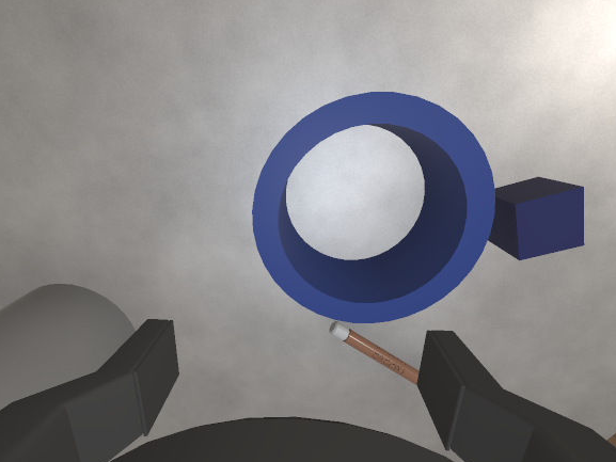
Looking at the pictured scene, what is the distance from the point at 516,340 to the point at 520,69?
0.158 m

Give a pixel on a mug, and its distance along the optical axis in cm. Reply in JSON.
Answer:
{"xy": [32, 349], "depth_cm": 14.4}

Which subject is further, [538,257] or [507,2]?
[538,257]

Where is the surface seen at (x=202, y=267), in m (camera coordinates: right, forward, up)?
(-0.065, 0.188, -0.022)

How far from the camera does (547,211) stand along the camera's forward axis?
0.147 meters

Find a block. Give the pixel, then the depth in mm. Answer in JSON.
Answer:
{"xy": [538, 218], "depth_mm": 148}

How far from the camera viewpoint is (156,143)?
164 millimetres

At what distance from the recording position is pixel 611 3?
5.77 inches

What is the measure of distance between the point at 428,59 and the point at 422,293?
0.111 m

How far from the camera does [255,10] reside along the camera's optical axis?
0.146 meters

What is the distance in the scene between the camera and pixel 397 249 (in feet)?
0.582

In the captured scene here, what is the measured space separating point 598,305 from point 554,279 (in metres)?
0.035

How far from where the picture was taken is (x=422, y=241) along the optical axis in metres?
0.162

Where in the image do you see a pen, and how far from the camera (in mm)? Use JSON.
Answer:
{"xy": [374, 351], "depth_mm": 197}

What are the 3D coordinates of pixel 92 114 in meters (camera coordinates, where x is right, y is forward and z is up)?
(-0.114, 0.160, 0.061)

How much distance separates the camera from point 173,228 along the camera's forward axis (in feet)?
0.590

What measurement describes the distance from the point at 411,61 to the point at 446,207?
7.2cm

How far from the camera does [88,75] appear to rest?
15.4 centimetres
